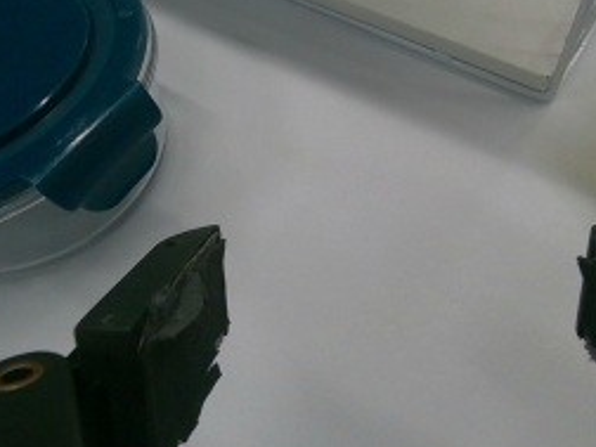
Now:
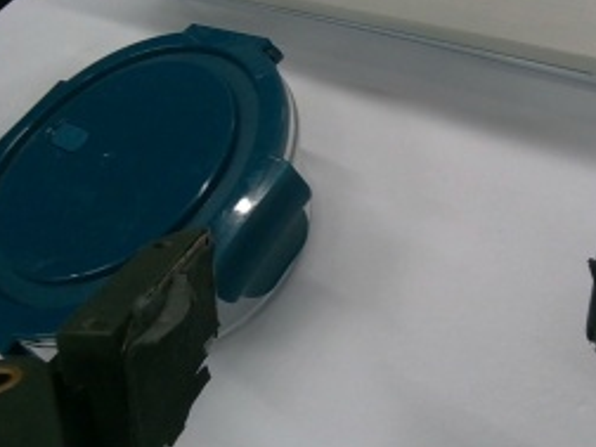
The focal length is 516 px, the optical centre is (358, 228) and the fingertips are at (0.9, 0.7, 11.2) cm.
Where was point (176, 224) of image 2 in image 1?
[15, 130]
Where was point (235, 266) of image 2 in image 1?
[74, 175]
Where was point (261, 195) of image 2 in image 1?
[108, 110]
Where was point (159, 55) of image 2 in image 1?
out of view
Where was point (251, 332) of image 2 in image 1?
[96, 254]
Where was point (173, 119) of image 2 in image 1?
[20, 28]
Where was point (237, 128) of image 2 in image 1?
[90, 47]
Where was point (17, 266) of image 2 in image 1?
out of view
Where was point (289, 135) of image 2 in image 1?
[145, 60]
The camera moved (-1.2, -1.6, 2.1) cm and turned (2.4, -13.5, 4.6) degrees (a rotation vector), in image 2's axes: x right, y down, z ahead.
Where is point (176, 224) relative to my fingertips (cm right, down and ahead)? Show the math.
Same point in image 1: (15, 130)
Lens distortion: small
Without the rotation = (15, 130) rotated by (-2.4, 13.5, -4.6) degrees = (165, 182)
Shift in y = 182 − 224 = -42 px
Pixels from centre = 182 − 228 = -46 px
Depth = (focal length × move down − pixels from centre × move ahead) ÷ shift = (516 × (-1.6) − (-46) × 2.1) ÷ (-42) = (-825.6 − (-96.6)) ÷ (-42) = -729 ÷ (-42) = 17.4 cm
Right of the camera = (x − centre x) × depth ÷ focal length = (176 − 358) × 17.4 ÷ 516 = -6.1 cm
Down from the camera = (y − centre y) × depth ÷ focal length = (224 − 228) × 17.4 ÷ 516 = -0.1 cm
Offset = (right, down, depth) − fingertips = (-6.1, -0.1, 17.4) − (0.9, 0.7, 11.2) = (-7.0, -0.8, 6.2) cm
Between the fingers? no
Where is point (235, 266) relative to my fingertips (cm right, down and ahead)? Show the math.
Same point in image 1: (74, 175)
Lens distortion: small
Without the rotation = (74, 175) rotated by (-2.4, 13.5, -4.6) degrees = (215, 217)
Shift in y = 217 − 266 = -49 px
Pixels from centre = 217 − 228 = -11 px
Depth = (focal length × move down − pixels from centre × move ahead) ÷ shift = (516 × (-1.6) − (-11) × 2.1) ÷ (-49) = (-825.6 − (-23.1)) ÷ (-49) = -802.5 ÷ (-49) = 16.4 cm
Right of the camera = (x − centre x) × depth ÷ focal length = (235 − 358) × 16.4 ÷ 516 = -3.9 cm
Down from the camera = (y − centre y) × depth ÷ focal length = (266 − 228) × 16.4 ÷ 516 = 1.2 cm
Offset = (right, down, depth) − fingertips = (-3.9, 1.2, 16.4) − (0.9, 0.7, 11.2) = (-4.8, 0.5, 5.2) cm
Between the fingers? no
